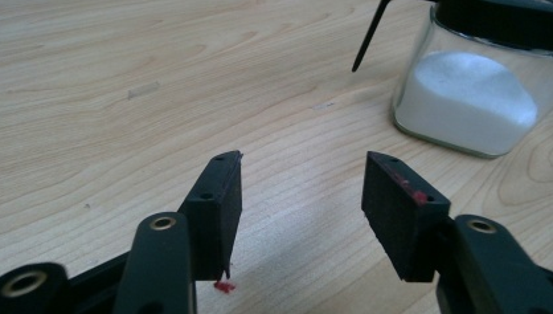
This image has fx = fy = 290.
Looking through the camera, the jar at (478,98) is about 15 cm away.
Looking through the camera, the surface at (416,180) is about 8 cm away.
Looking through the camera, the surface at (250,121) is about 18 cm away.
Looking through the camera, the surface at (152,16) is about 27 cm away.
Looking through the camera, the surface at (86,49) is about 23 cm away.
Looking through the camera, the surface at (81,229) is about 13 cm away.
